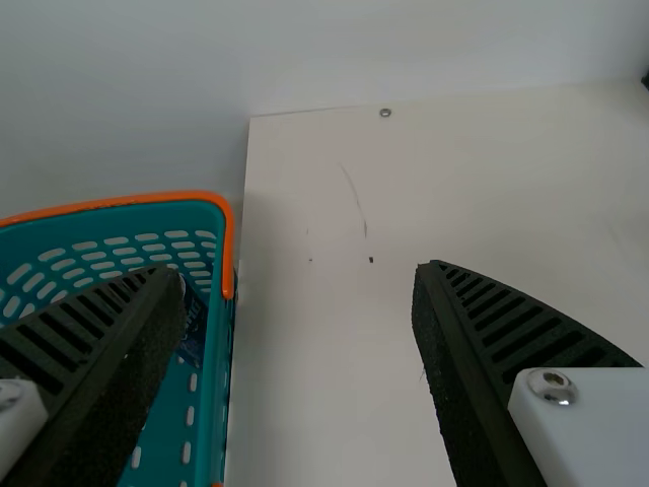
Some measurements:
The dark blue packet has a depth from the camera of 0.411 m.
